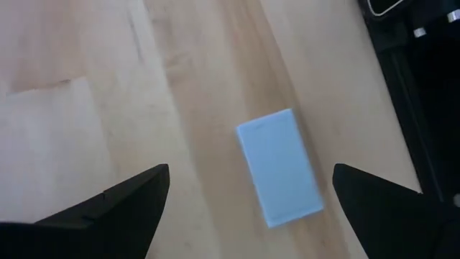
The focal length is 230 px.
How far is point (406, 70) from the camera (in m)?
0.15
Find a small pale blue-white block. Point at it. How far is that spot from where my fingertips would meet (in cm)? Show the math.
Where the fingertips would meet: at (253, 172), depth ≈ 11.0 cm
Small pale blue-white block: at (269, 135), depth ≈ 12.9 cm
Ahead = object depth - fingertip depth = 12.9 - 11.0 = 1.9 cm
Right of the fingertips ≈ 1.0 cm
Down from the fingertips ≈ -1.7 cm
Total distance = sqrt(ahead^2 + right^2 + down^2) = sqrt(1.9^2 + 1.0^2 + (-1.7)^2) = 2.7 cm
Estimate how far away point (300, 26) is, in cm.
14.9
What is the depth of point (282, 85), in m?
0.15
